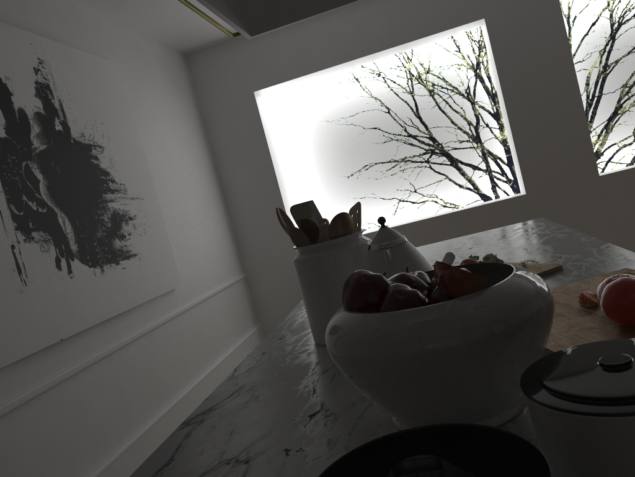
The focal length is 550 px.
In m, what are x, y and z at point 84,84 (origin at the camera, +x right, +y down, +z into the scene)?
(-1.17, -0.77, 2.75)

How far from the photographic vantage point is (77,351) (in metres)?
2.30

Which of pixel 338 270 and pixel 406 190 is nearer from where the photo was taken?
pixel 338 270

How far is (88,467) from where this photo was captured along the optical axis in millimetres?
2199

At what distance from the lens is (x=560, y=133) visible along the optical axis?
3.82 metres

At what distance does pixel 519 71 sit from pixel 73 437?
11.4 ft

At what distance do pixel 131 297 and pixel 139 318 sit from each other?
0.15m

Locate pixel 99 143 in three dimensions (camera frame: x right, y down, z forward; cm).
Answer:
(-109, -48, 275)

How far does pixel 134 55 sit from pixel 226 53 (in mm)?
929

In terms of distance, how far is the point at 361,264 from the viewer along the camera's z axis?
111 cm

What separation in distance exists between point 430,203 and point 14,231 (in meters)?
3.15

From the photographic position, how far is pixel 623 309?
696 mm

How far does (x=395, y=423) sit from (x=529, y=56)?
372 centimetres

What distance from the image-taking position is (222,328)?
3.73 metres

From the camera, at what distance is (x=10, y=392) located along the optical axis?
1918mm

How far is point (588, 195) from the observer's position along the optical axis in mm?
3826

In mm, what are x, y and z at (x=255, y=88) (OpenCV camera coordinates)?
(-470, -1142, 4193)

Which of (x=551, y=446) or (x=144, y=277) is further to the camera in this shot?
(x=144, y=277)

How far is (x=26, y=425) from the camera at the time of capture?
1.95m

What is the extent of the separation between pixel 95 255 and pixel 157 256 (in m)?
0.55

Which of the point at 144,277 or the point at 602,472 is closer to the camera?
the point at 602,472

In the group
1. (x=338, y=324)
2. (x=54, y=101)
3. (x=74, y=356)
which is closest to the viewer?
(x=338, y=324)

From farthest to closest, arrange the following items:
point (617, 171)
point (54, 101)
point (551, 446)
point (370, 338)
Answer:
point (617, 171) → point (54, 101) → point (370, 338) → point (551, 446)
